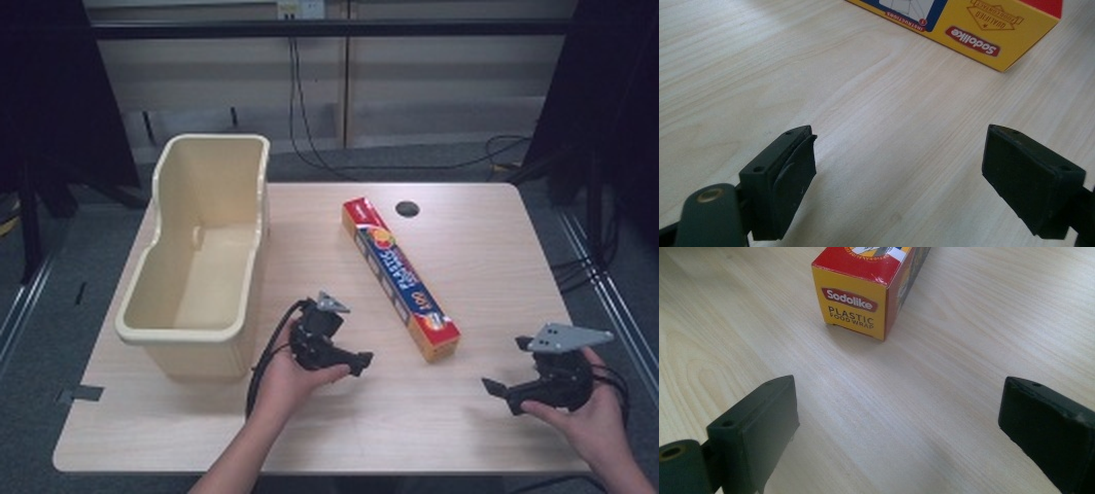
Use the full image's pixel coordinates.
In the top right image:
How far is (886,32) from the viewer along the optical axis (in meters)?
0.168

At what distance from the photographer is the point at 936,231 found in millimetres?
121

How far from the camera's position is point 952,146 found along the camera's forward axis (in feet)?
0.464

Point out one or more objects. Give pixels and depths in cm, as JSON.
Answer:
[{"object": "box", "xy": [988, 31], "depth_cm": 15.1}]

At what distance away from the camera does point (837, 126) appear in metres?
0.133

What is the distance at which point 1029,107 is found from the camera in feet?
0.538

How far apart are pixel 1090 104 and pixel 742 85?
0.254 metres

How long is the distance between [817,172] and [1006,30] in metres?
0.149

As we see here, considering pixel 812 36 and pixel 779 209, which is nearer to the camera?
pixel 779 209

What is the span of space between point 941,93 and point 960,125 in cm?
2.6

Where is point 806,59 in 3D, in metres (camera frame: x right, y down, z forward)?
(-0.047, -0.043, 0.148)

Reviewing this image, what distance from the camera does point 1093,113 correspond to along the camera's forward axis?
0.173 meters

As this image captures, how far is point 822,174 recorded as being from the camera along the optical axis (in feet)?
0.400

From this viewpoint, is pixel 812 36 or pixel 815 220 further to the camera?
pixel 812 36

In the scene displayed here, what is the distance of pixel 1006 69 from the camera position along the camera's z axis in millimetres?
169

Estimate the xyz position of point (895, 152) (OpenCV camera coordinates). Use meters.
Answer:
(0.011, 0.017, 0.134)

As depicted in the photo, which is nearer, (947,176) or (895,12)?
(947,176)

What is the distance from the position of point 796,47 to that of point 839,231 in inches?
4.62
